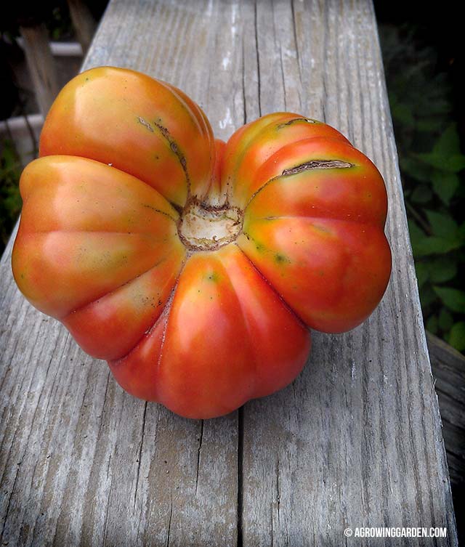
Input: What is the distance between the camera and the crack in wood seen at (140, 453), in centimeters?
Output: 26.4cm, roughly.
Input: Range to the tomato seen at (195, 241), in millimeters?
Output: Around 246mm.
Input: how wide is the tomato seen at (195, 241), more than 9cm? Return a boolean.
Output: True
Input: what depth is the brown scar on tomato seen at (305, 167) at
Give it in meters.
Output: The brown scar on tomato seen at (305, 167) sits about 0.235m away.
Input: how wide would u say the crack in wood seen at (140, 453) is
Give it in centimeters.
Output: 0.1cm wide.
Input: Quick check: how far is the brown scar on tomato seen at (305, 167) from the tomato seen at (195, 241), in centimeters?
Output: About 4.3cm apart.
